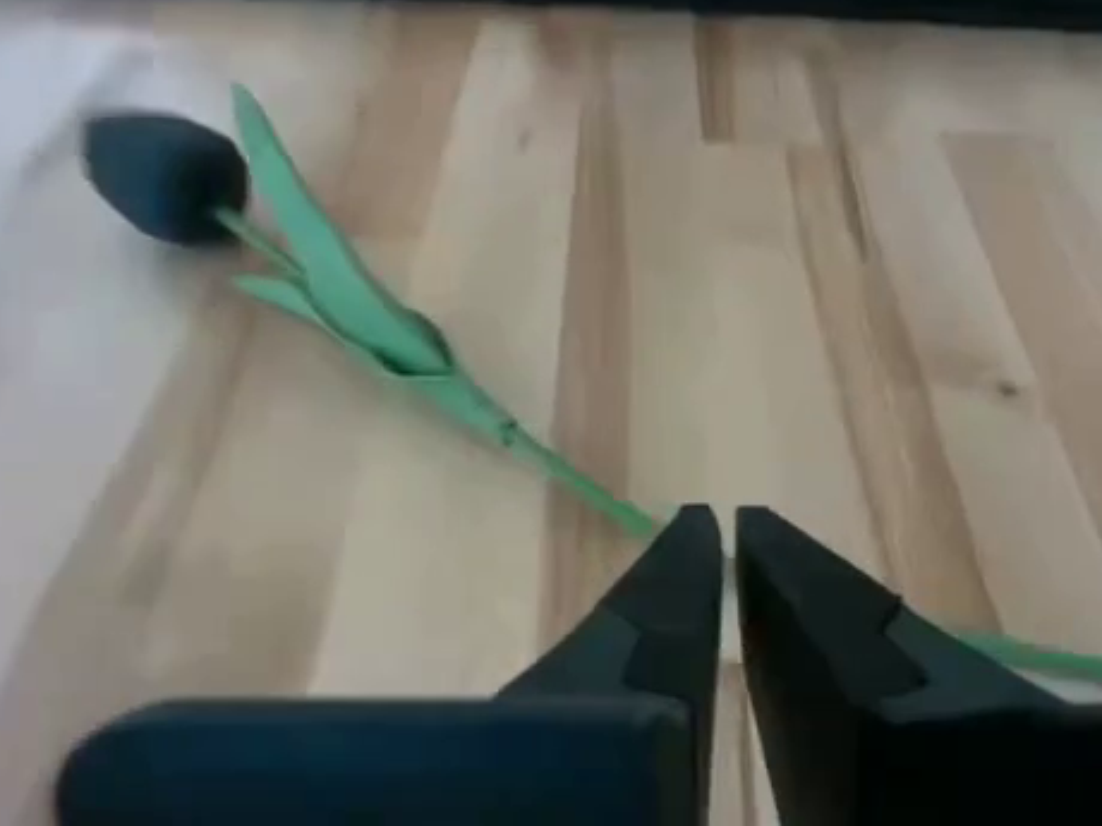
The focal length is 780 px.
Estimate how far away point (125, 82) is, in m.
0.276
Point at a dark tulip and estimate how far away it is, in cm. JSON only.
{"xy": [164, 164], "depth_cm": 20.5}
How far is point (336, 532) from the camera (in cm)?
17.2
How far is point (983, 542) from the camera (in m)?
0.179
